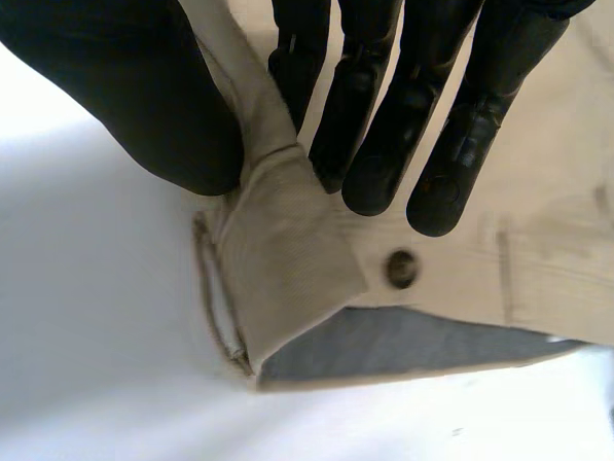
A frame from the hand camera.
Q: How much extra distance from the camera does the spot at pixel <432, 325> have compared with the spot at pixel <127, 173> (meters)? Return JSON.
A: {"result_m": 0.051}
Q: Which object lies further away from the lens, the spot at pixel <475, 348> or the spot at pixel <62, 191>? Return JSON.
A: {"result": "spot at pixel <475, 348>"}
Q: Let me know the depth of the spot at pixel <16, 136>. Use meters. Return JSON.
A: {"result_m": 0.144}
Q: How far off is the spot at pixel <16, 136> from the spot at pixel <62, 191> (meters)? Return JSON.
A: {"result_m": 0.025}
Q: Depth reading at the spot at pixel <193, 299> (meters)? Return JSON.
A: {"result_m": 0.162}
